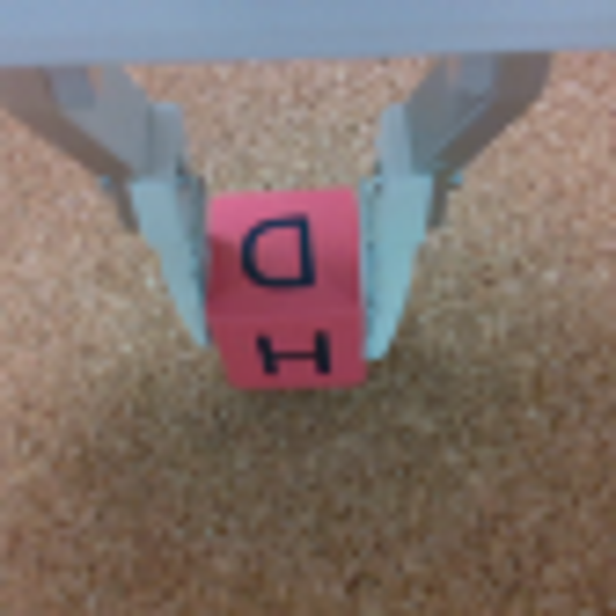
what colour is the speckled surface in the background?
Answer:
it's a speckled tan brown.
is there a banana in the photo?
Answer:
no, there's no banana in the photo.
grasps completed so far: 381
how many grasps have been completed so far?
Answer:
381 grasps
What is the direct line distance between the pink block at 297,297 and the point at 223,348?
Answer:
The distance is about 1.0 inches.
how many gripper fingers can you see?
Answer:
there are two gripper fingers.
